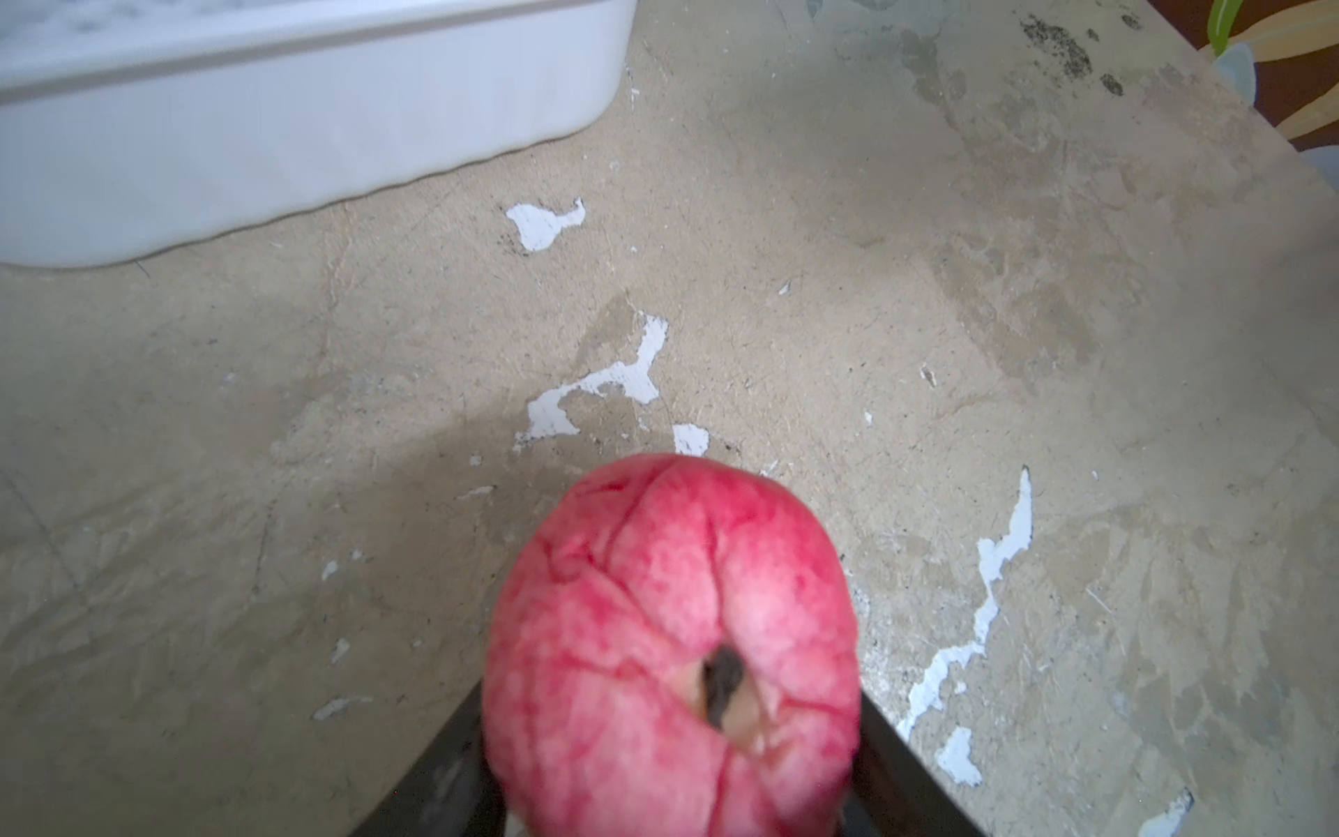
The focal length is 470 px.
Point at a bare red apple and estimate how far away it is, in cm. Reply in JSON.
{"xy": [671, 675], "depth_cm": 6.0}
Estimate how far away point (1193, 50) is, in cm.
36.9
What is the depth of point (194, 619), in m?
0.119
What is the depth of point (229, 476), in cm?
13.1
